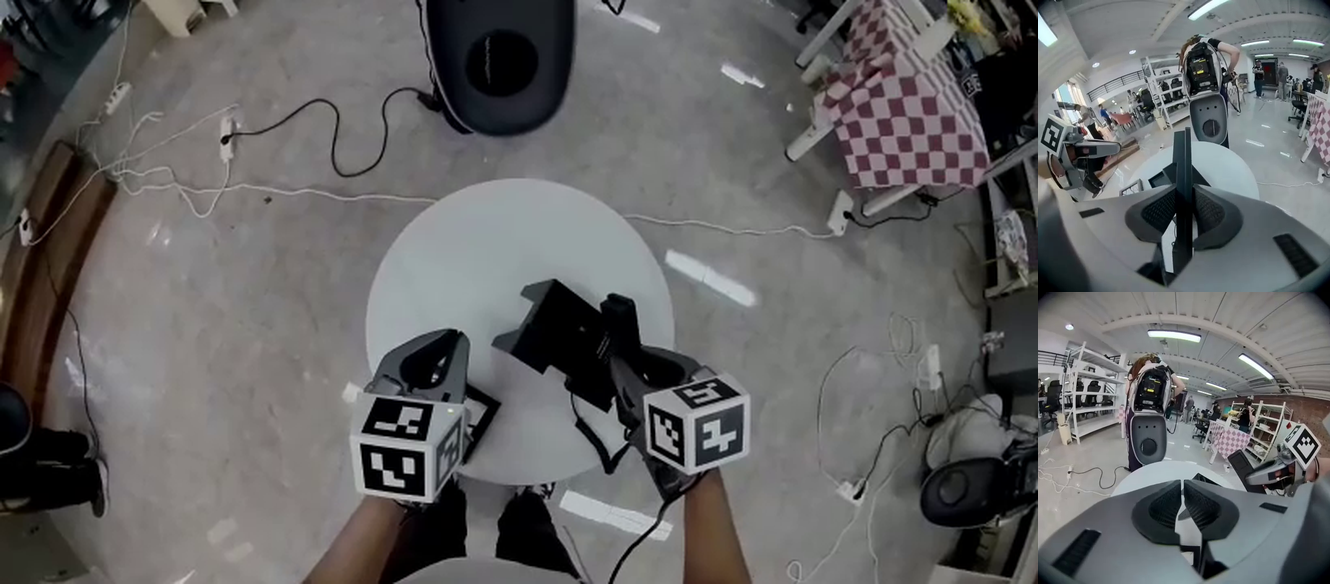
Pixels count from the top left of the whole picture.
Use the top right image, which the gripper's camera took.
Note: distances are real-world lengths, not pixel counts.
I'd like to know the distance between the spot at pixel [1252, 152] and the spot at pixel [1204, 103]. Roughly 1.02m
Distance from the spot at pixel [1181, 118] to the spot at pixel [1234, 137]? Roughly 1.69m
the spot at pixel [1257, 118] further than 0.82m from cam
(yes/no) Yes
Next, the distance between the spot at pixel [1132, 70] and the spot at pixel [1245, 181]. Roughly 9.54m
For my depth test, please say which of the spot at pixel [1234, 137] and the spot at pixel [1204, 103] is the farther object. The spot at pixel [1234, 137]
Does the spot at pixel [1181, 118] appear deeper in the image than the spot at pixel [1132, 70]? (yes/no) No
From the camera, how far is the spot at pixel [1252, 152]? Roughly 1.06m
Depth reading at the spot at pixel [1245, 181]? Roughly 0.22m
